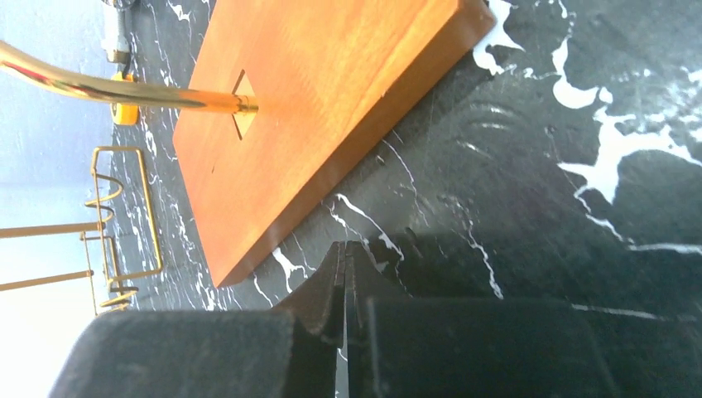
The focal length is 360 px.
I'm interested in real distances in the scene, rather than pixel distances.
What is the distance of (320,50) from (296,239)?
0.098 meters

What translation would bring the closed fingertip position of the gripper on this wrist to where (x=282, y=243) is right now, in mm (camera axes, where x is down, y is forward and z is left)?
(4, 52, 37)

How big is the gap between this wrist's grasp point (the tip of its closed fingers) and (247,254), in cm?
7.2

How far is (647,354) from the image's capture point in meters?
0.082

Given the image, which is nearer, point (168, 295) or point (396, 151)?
point (396, 151)

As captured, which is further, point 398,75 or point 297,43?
point 297,43

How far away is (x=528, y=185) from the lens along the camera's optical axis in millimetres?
99

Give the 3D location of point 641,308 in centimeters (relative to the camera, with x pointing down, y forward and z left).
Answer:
(2.5, 8.2, -6.7)

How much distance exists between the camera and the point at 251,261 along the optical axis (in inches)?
8.23

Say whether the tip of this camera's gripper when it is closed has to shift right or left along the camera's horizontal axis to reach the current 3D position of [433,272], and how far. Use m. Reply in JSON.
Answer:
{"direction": "right", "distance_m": 0.030}

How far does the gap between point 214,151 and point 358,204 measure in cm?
10.5

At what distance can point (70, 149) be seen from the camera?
55.1cm

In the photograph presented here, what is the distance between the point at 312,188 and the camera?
0.494 feet

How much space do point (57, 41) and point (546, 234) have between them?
57.7 cm

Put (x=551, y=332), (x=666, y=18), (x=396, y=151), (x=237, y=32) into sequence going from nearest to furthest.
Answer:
1. (x=551, y=332)
2. (x=666, y=18)
3. (x=396, y=151)
4. (x=237, y=32)

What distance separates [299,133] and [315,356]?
0.109 metres

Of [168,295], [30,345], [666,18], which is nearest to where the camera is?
[666,18]

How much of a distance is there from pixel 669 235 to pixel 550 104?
0.132 feet

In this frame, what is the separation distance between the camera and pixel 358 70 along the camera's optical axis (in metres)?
0.115

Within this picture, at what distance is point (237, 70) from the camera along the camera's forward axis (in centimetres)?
17.7

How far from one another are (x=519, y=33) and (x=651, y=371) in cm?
8.9

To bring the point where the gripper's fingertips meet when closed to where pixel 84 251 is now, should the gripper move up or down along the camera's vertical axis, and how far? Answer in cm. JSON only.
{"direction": "down", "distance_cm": 8.3}

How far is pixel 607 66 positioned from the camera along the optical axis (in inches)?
3.26

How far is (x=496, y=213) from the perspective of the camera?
0.106 meters

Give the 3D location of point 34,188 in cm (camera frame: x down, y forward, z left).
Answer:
(-2.3, 57.4, 51.3)

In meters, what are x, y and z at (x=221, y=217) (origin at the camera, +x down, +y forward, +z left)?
(0.009, 0.210, 0.076)

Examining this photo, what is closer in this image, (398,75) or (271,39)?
(398,75)
